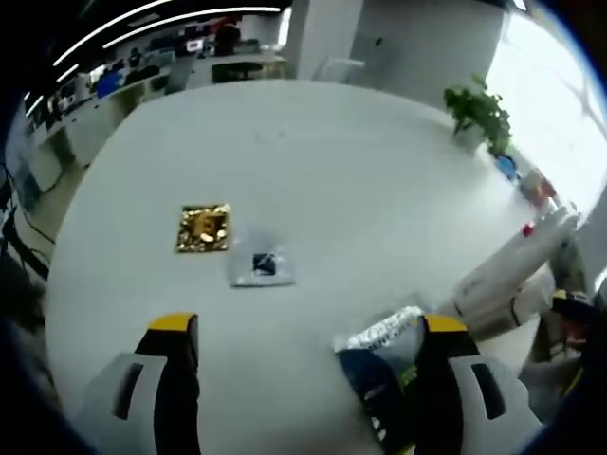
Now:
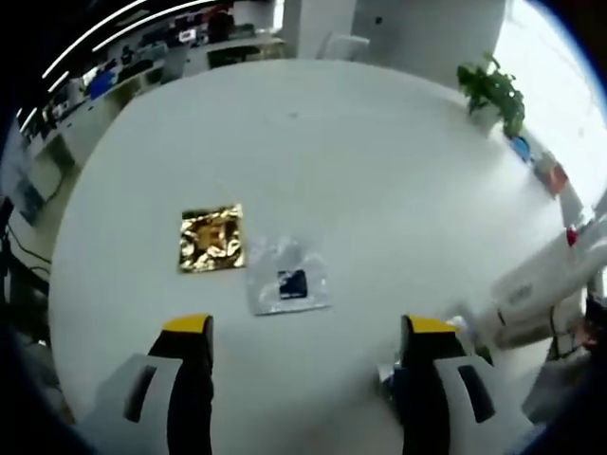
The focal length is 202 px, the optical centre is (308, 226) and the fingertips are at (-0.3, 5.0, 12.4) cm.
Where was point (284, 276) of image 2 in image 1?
[260, 258]
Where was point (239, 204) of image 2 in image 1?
[227, 204]
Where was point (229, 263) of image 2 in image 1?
[216, 247]
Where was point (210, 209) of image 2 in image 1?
[205, 206]
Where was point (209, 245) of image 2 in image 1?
[202, 233]
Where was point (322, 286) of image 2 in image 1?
[288, 267]
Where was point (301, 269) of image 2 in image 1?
[272, 253]
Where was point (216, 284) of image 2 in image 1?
[205, 263]
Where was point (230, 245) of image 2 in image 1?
[219, 234]
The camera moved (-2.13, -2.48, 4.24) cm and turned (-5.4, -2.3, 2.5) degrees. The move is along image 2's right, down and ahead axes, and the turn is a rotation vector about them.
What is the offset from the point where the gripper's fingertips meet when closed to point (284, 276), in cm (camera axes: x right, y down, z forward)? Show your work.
Same point in image 1: (260, 258)
Lens distortion: small
Without the rotation = (260, 258) rotated by (5.4, 2.3, -2.5) degrees = (270, 240)
Shift in y = 240 - 276 = -36 px
Pixels from centre = 240 - 226 = 14 px
Depth = (focal length * move down - pixels from centre * move ahead) / shift = (202 * (-2.48) - 14 * 4.24) / (-36) = (-500.96 - 59.36) / (-36) = -560.32 / (-36) = 15.6 cm
Right of the camera = (x - centre x) * depth / focal length = (284 - 308) * 15.6 / 202 = -1.9 cm
Down from the camera = (y - centre y) * depth / focal length = (276 - 226) * 15.6 / 202 = 3.9 cm
Offset = (right, down, depth) - fingertips = (-1.9, 3.9, 15.6) - (-0.3, 5.0, 12.4) = (-1.6, -1.1, 3.2) cm
Between the fingers? no
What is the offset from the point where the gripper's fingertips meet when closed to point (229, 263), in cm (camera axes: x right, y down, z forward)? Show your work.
Same point in image 1: (216, 247)
Lens distortion: small
Without the rotation = (216, 247) rotated by (5.4, 2.3, -2.5) degrees = (227, 231)
Shift in y = 231 - 263 = -32 px
Pixels from centre = 231 - 226 = 5 px
Depth = (focal length * move down - pixels from centre * move ahead) / shift = (202 * (-2.48) - 5 * 4.24) / (-32) = (-500.96 - 21.2) / (-32) = -522.16 / (-32) = 16.3 cm
Right of the camera ≈ -6.8 cm
Down from the camera ≈ 3.2 cm
Offset = (right, down, depth) - fingertips = (-6.8, 3.2, 16.3) - (-0.3, 5.0, 12.4) = (-6.5, -1.8, 3.9) cm
Between the fingers? no
